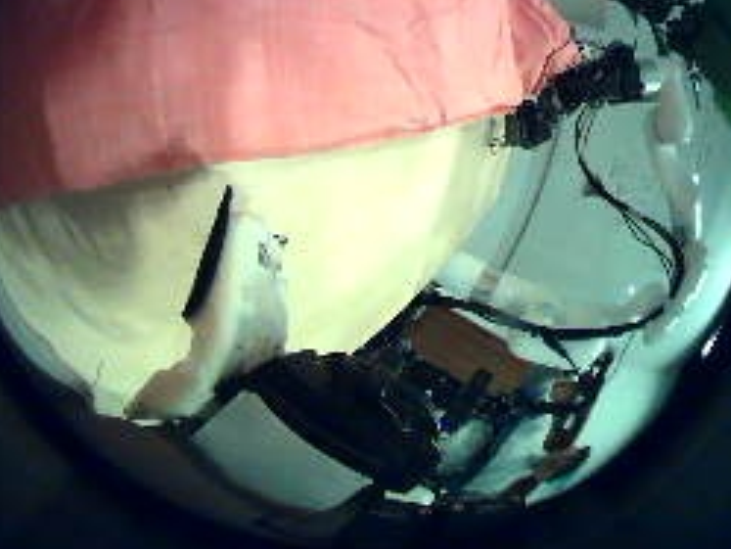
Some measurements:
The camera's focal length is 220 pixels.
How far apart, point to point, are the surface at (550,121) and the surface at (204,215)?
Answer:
around 44.9 centimetres
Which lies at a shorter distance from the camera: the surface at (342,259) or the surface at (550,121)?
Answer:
the surface at (342,259)
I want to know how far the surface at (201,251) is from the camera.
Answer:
around 9.5 centimetres
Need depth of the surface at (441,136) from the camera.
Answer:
around 18.2 centimetres
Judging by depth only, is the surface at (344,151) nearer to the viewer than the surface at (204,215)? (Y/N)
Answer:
N
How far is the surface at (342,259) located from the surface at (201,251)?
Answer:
around 10.4 centimetres
